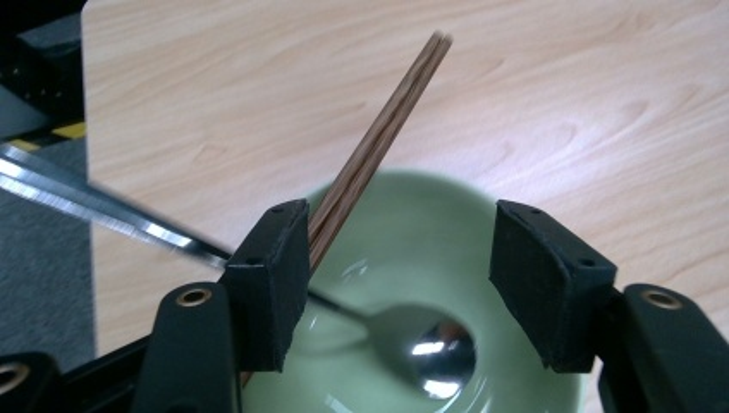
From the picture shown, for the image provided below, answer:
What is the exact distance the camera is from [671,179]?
21.2 cm

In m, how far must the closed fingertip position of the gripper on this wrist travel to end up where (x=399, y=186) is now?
0.04

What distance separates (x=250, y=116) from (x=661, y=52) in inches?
10.79

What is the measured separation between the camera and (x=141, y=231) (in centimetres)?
11.5

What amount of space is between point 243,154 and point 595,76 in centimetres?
23.2

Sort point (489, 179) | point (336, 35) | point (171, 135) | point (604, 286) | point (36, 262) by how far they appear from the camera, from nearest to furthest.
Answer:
point (604, 286) → point (489, 179) → point (171, 135) → point (336, 35) → point (36, 262)

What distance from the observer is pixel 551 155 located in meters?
0.22

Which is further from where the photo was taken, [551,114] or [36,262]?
[36,262]

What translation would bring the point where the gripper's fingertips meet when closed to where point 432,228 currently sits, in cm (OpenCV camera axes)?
(2.0, 0.2, 4.9)

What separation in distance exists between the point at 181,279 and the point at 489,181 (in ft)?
0.60

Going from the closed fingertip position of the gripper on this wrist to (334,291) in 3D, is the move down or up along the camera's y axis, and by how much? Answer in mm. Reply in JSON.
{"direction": "down", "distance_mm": 33}

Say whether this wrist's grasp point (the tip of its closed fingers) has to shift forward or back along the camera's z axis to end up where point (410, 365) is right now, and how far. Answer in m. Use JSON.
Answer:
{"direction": "forward", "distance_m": 0.039}

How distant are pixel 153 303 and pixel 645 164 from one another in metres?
0.29

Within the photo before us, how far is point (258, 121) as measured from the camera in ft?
0.79

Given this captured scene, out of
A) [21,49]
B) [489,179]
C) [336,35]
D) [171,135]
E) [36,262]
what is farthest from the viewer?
[21,49]

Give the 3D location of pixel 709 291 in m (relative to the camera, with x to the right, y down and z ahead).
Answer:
(0.175, 0.043, 0.189)

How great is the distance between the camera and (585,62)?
24.5 cm

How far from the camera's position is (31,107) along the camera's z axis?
102.4 cm

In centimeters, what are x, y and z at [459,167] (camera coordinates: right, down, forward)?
(5.6, -2.3, 22.1)

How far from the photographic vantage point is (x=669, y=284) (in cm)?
19.1

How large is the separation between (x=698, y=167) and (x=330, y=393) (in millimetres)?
239

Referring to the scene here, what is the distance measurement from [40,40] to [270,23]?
1.28 metres

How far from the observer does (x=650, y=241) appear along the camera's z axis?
20.0 centimetres

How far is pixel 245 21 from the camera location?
273mm

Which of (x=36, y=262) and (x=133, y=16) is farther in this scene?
(x=36, y=262)

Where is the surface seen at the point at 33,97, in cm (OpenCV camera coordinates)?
(-92.7, -30.7, 103.7)

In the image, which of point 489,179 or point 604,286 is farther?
point 489,179
